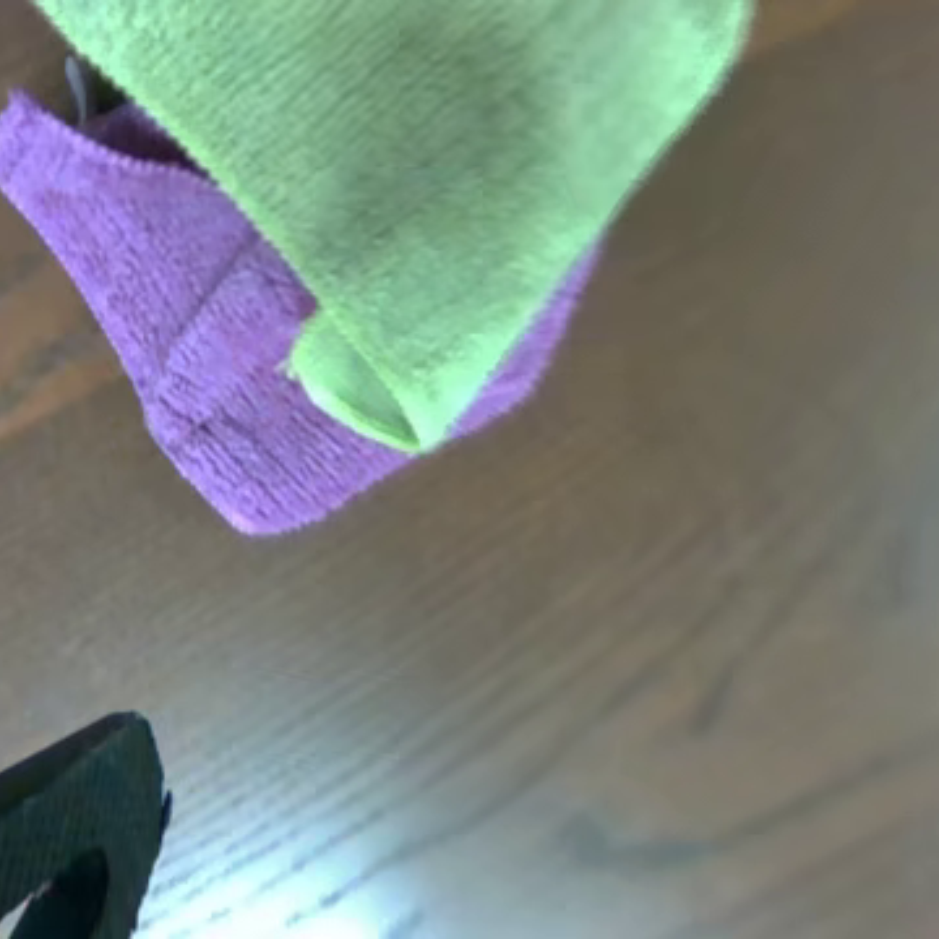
Horizontal side of the fingertips where the green cloth near (429,134) appears: left
Toward the purple cloth near (196,298), the green cloth near (429,134) must move in the image in this vertical direction: down.
From the camera's view, the hand is located, with respect to the purple cloth near (196,298), on the right.
